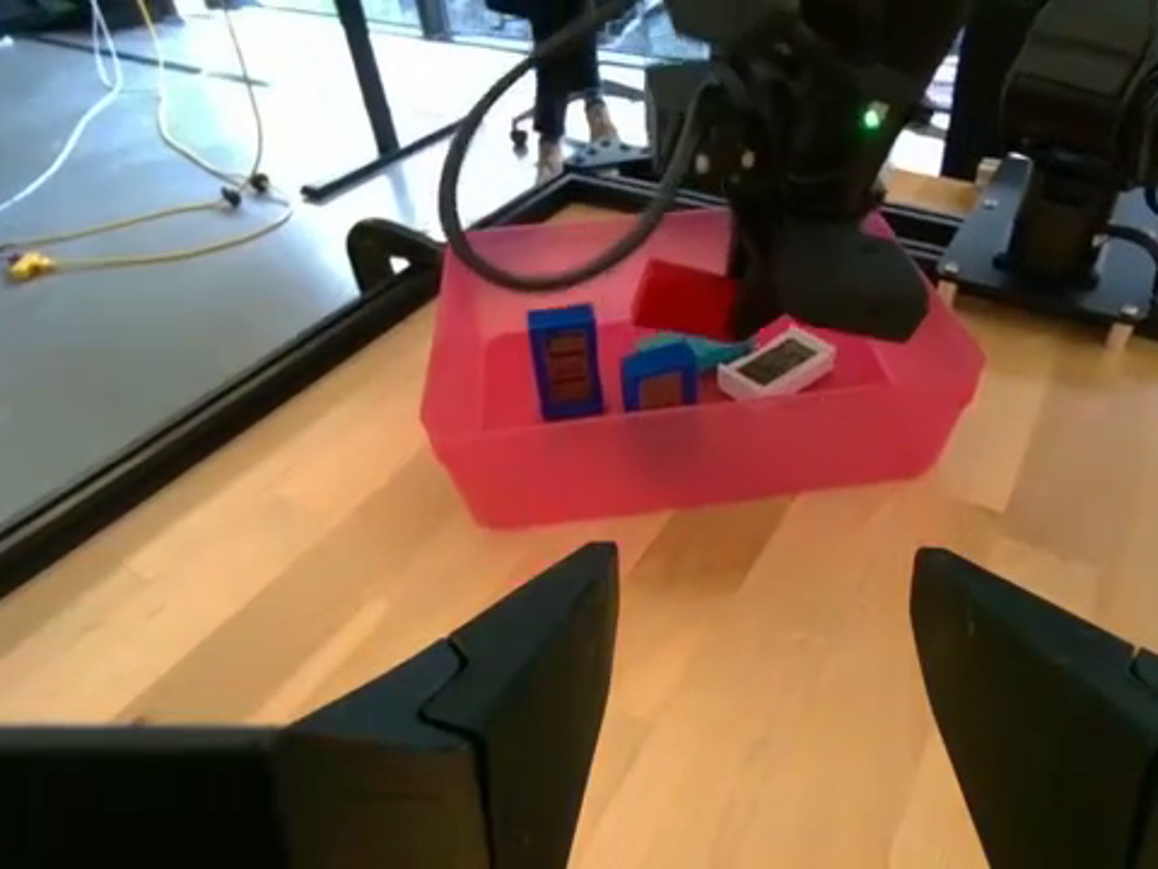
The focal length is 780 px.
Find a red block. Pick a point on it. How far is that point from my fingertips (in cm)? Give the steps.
Where the fingertips would meet: at (762, 579), depth ~ 11.0 cm
Red block: at (686, 298), depth ~ 40.1 cm
Forward = object depth - fingertip depth = 40.1 - 11.0 = 29.1 cm
Right of the fingertips ~ -1.2 cm
Down from the fingertips ~ -9.3 cm
Distance = sqrt(forward**2 + right**2 + down**2) = sqrt(29.1**2 + (-1.2)**2 + (-9.3)**2) = 30.6 cm
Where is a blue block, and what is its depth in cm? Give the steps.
Pixel: (563, 327)
Opposite edges: (533, 366), (597, 358)
Apparent size = sqrt((597 - 533)**2 + (366 - 358)**2) = 64 px
True size ~ 3.4 cm
Distance from the camera = focal length * true size / apparent size = 780 * 3.4 / 64 = 41.4 cm
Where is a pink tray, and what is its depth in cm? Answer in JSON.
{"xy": [541, 471], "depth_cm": 34.6}
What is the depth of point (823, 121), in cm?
29.5
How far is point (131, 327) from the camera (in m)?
2.023
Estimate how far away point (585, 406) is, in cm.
42.8
